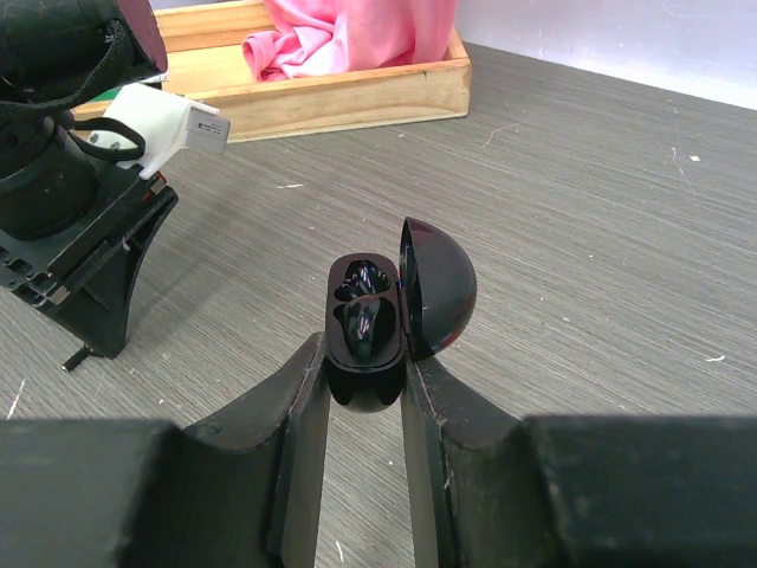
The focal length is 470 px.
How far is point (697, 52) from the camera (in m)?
0.463
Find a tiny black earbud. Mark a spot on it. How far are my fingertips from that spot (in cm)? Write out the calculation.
Where the fingertips would meet: pixel (365, 345), depth: about 14.9 cm
Tiny black earbud: pixel (369, 316), depth: about 11.5 cm
Forward = object depth - fingertip depth = 11.5 - 14.9 = -3.4 cm
Right of the fingertips: about 0.2 cm
Down from the fingertips: about -1.1 cm
Distance = sqrt(forward^2 + right^2 + down^2) = sqrt((-3.4)^2 + 0.2^2 + (-1.1)^2) = 3.6 cm
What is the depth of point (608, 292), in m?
0.316
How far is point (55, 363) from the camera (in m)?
0.311
